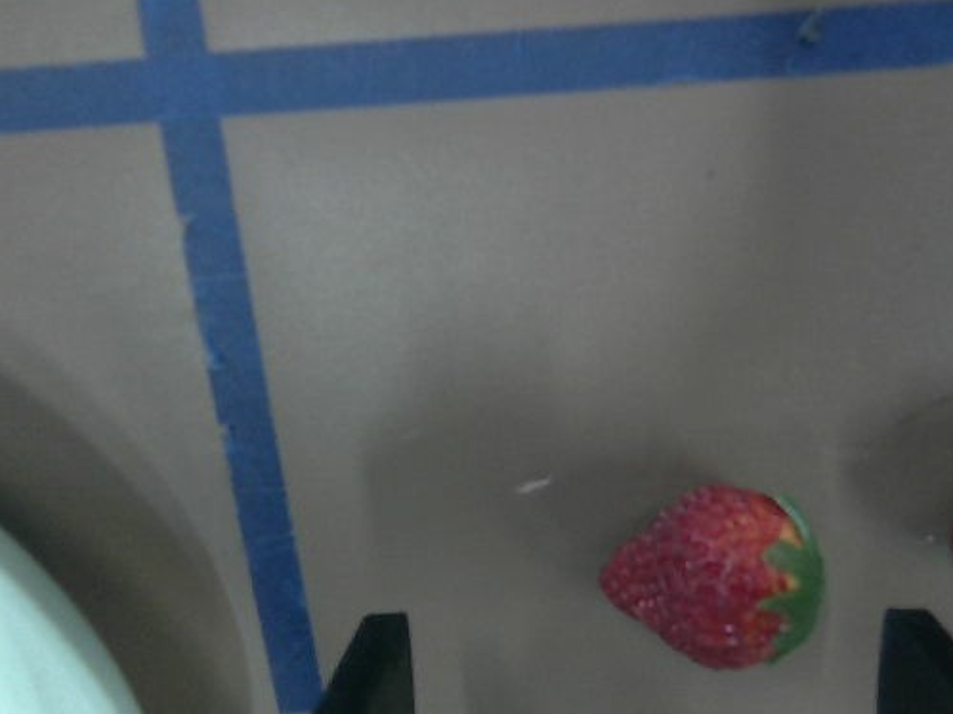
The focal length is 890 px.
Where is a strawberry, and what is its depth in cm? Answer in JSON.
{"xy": [724, 577], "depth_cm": 14.5}
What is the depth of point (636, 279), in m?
0.151
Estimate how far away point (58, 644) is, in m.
0.143
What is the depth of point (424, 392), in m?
0.157
